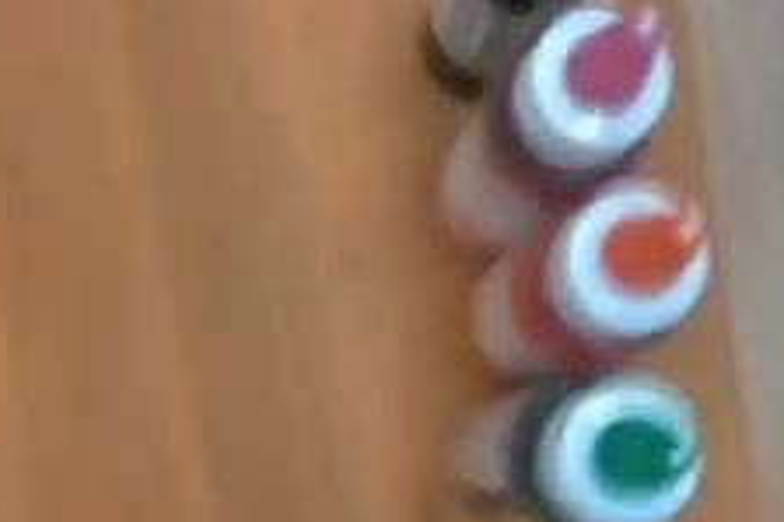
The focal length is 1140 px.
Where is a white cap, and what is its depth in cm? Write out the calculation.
Location: (593, 82)
Endpoints: (593, 5), (593, 166)
Size in the image = 166 - 5 = 161 px
True size ≈ 2.8 cm
Depth = focal length * true size / size in the image = 1140 * 2.8 / 161 = 19.8 cm
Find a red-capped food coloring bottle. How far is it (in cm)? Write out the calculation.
Location: (603, 282)
Endpoints: (554, 226), (635, 349)
Size in the image = sqrt((635 - 554)^2 + (349 - 226)^2) = 147 px
True size ≈ 2.7 cm
Depth = focal length * true size / size in the image = 1140 * 2.7 / 147 = 20.9 cm
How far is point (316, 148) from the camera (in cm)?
30.2
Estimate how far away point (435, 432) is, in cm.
29.9
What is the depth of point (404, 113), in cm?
30.3
